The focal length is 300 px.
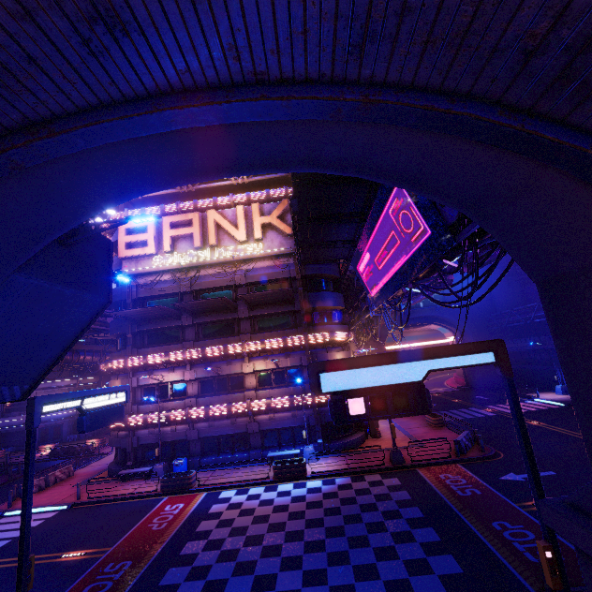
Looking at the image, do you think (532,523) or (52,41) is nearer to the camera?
(52,41)

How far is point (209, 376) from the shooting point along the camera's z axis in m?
25.3

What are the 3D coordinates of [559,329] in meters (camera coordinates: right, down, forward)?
(5.26, 0.66, 6.00)

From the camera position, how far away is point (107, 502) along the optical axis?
1990cm

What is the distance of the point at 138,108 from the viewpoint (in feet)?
14.5

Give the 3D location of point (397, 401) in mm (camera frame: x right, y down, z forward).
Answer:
(2680, 2778, 7929)

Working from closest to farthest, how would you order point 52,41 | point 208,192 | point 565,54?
point 565,54, point 52,41, point 208,192

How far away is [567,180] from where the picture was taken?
471cm

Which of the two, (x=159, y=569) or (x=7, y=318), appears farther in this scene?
(x=159, y=569)

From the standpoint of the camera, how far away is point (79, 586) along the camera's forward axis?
11785 millimetres

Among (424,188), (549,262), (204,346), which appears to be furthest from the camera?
(204,346)

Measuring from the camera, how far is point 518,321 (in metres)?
41.6

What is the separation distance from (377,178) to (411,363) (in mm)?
4869

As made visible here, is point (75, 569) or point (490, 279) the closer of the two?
point (75, 569)

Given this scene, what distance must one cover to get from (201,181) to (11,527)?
24.5 m

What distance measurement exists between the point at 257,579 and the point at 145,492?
1308 centimetres

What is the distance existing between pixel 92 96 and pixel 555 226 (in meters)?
7.79

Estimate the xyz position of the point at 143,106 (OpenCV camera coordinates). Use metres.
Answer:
(-2.25, -2.81, 4.42)

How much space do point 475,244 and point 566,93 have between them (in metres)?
7.40

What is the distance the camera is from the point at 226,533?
14.3m

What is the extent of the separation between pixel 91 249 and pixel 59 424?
157 ft

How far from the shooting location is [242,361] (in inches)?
1001

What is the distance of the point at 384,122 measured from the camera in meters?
4.54
